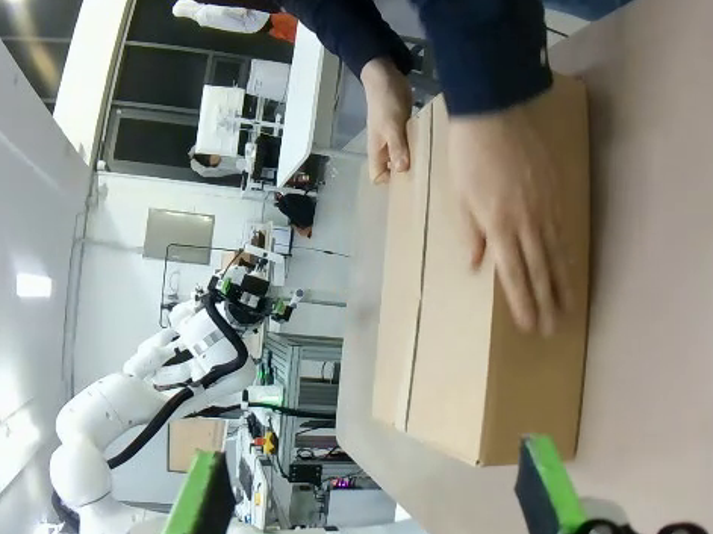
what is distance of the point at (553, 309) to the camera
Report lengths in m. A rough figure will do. Around 0.42 meters.
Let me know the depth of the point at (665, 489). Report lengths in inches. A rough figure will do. Around 13 inches.
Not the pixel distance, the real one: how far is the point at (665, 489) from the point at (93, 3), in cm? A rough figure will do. Around 591 centimeters.
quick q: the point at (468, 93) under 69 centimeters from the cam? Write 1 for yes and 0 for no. 1
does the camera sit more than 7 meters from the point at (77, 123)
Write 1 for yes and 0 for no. 0
